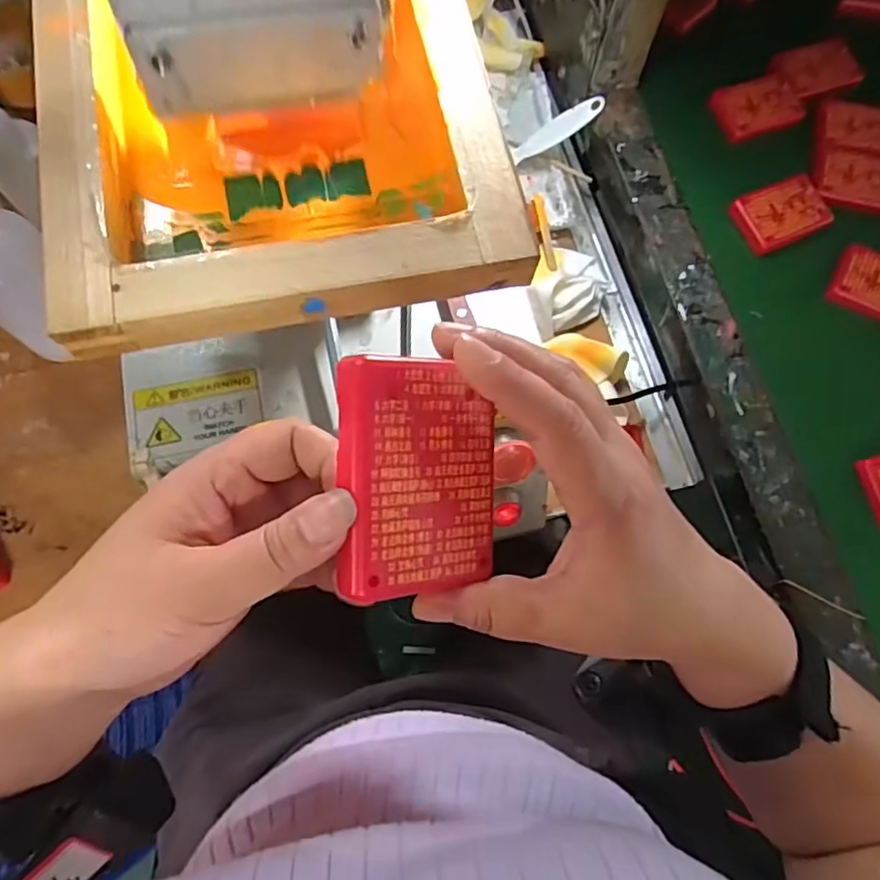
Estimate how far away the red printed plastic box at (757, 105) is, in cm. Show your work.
Edge pixels: (716, 123), (799, 96)
Real span ≈ 8.4 cm
Span in pixels = √((799 - 716)² + (123 - 96)²) = 87 px
Focal length ≈ 620 px
Depth = focal length × real span / span in pixels = 620 × 8.4 / 87 = 59.9 cm
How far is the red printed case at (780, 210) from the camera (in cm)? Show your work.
Edge pixels: (739, 233), (819, 194)
Real span ≈ 8.1 cm
Span in pixels = √((819 - 739)² + (233 - 194)²) = 89 px
Depth = focal length × real span / span in pixels = 620 × 8.1 / 89 = 56.4 cm
